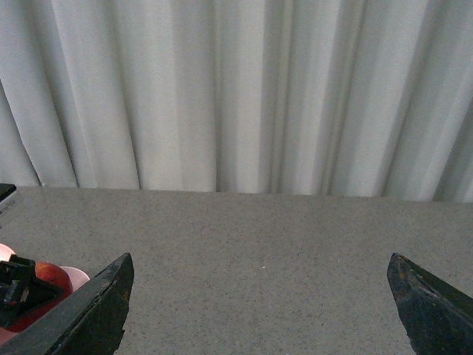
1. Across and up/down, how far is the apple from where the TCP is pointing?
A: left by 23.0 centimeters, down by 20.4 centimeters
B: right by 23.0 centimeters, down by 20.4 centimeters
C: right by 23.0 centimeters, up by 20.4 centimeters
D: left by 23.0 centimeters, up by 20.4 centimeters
A
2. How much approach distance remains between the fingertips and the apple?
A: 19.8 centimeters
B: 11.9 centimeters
A
